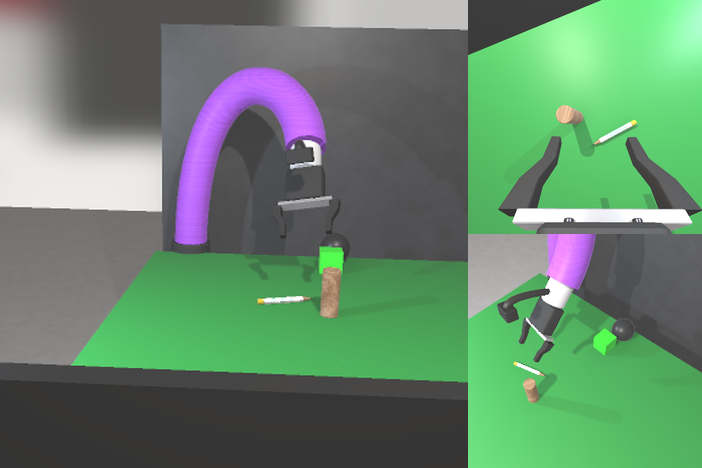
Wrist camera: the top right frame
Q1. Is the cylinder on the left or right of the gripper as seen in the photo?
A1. left

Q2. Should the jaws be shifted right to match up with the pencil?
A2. yes

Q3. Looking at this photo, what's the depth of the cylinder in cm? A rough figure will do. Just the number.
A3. 16

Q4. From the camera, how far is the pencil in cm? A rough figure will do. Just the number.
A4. 21

